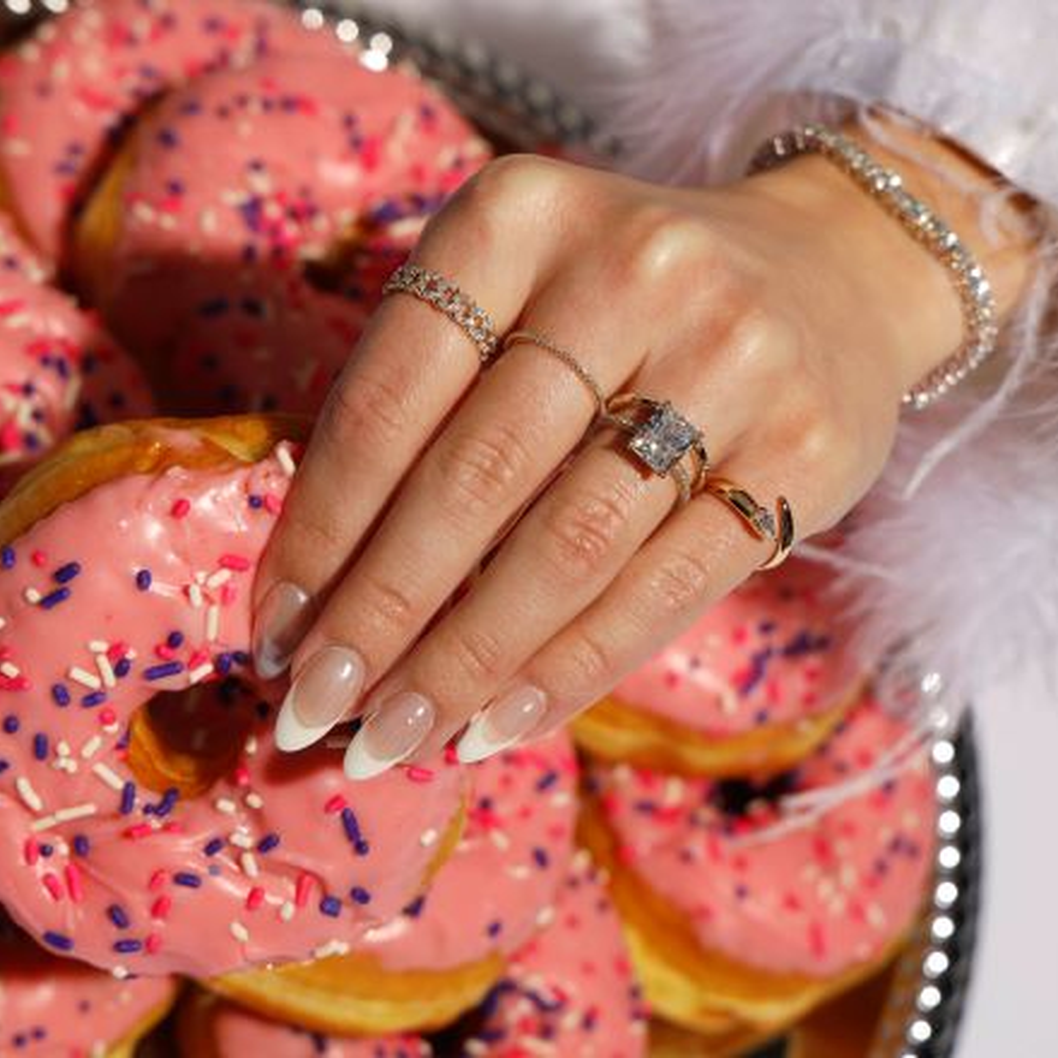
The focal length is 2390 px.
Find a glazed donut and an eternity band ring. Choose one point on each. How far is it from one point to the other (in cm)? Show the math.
Glazed donut: at (90, 741), depth ~ 39.4 cm
Eternity band ring: at (448, 304), depth ~ 38.1 cm
Gap in the image plane ~ 9.2 cm
Depth gap = 39.4 - 38.1 = 1.3 cm
Total distance = sqrt(gap in the image plane**2 + depth gap**2) = sqrt(9.2**2 + 1.3**2) = 9.3 cm
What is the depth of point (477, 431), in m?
0.378
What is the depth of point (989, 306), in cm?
45.2
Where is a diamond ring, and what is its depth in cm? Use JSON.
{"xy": [660, 438], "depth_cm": 38.4}
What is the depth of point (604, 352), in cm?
38.7
